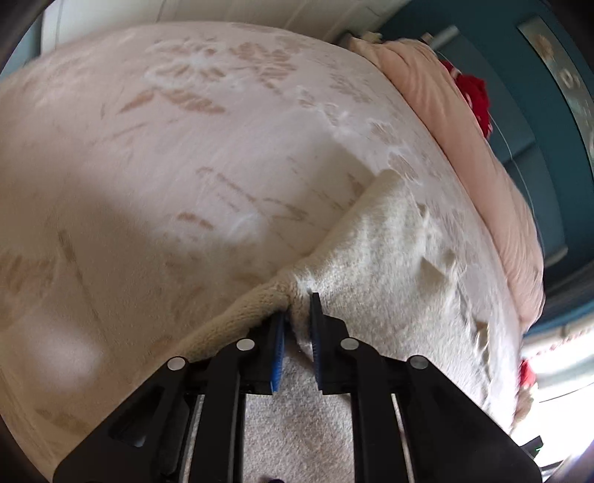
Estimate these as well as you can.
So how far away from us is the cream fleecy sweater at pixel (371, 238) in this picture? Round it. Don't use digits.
nineteen centimetres
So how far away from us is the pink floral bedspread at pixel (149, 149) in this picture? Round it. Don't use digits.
eleven centimetres
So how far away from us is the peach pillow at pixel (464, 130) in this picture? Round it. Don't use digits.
fifty-four centimetres
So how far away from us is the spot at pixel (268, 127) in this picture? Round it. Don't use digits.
seventeen centimetres
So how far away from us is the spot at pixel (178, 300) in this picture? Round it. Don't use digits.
nine centimetres
